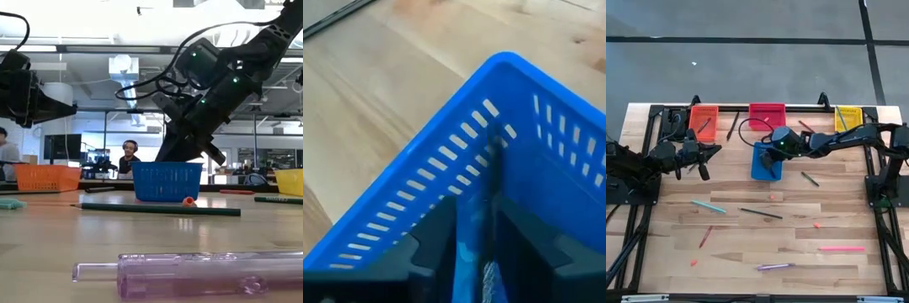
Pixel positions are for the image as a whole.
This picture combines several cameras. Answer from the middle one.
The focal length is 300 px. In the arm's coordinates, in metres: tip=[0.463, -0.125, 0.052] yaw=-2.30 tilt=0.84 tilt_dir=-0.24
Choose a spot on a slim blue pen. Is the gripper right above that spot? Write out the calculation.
Slim blue pen: pixel (482, 266)
Spot straight below the gripper: (515, 224)
Offset right in the picture ≈ -0.016 m
Offset up in the picture ≈ -0.021 m
Picture right, in the arm's axes = (cos(yaw), sin(yaw)) = (cos(-2.30), sin(-2.30)) = (-0.666, -0.746)
Picture up, in the arm's axes = (-sin(yaw), cos(yaw)) = (0.746, -0.666)
Move = offset right × picture right + offset up × picture up = -0.016 × (-0.666, -0.746) + (-0.021) × (0.746, -0.666) = (-0.005, 0.026) m
New position = tip + move = (0.463, -0.125) + (-0.005, 0.026) = (0.458, -0.099) m
Length of the move = √((-0.005)² + 0.026²) = 0.026 m
Lined up (within 0.02 m)? 0.026 ≥ 0.02, so no
